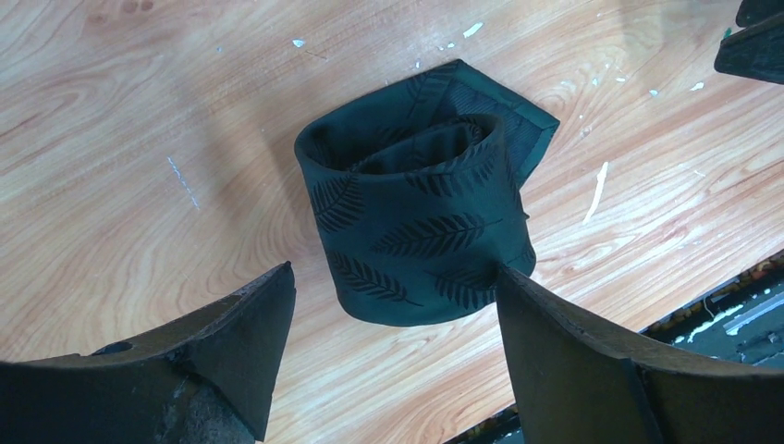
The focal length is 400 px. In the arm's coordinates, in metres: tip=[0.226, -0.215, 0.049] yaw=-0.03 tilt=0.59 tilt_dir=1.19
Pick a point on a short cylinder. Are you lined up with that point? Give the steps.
Short cylinder: at (416, 222)
Going straight down, the gripper lands at: (395, 272)
Offset right in the image ≈ 0.003 m
Offset up in the image ≈ 0.025 m
Image right, in the arm's axes = (cos(yaw), sin(yaw)) = (cos(-0.03), sin(-0.03)) = (1.000, -0.030)
Image up, in the arm's axes = (-sin(yaw), cos(yaw)) = (0.030, 1.000)
Move = offset right × image right + offset up × image up = 0.003 × (1.000, -0.030) + 0.025 × (0.030, 1.000) = (0.004, 0.025) m
New position = tip + move = (0.226, -0.215) + (0.004, 0.025) = (0.230, -0.190) m
Distance to move = √(0.004² + 0.025²) = 0.025 m
Lined up (within 0.02 m)? 0.025 ≥ 0.02, so no
